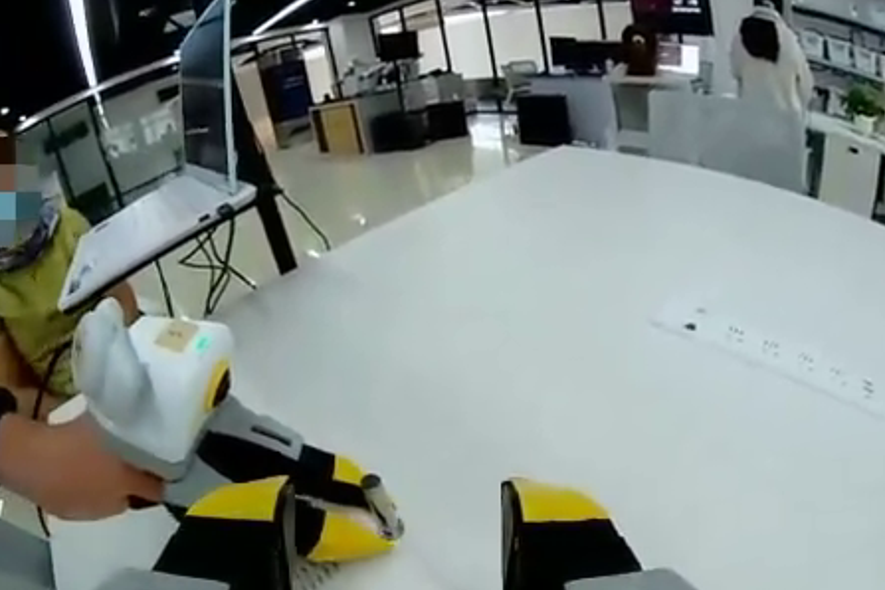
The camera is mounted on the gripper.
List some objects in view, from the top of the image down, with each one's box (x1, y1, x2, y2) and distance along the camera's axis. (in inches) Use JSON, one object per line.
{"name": "black computer monitor", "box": [376, 32, 422, 61], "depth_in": 171.0}
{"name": "black computer monitor", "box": [548, 38, 580, 67], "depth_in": 161.8}
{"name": "black computer monitor", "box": [574, 40, 624, 75], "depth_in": 156.6}
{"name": "white office chair", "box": [501, 59, 539, 109], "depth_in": 178.4}

